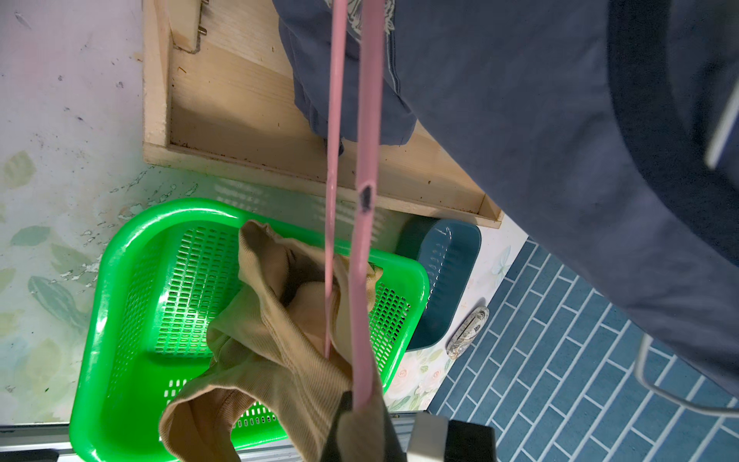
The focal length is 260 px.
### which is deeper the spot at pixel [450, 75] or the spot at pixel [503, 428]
The spot at pixel [503, 428].

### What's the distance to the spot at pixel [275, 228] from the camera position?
~23.9 centimetres.

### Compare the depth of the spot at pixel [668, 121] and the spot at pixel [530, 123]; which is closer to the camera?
The spot at pixel [668, 121].

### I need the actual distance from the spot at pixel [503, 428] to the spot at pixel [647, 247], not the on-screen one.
~77.3 centimetres.

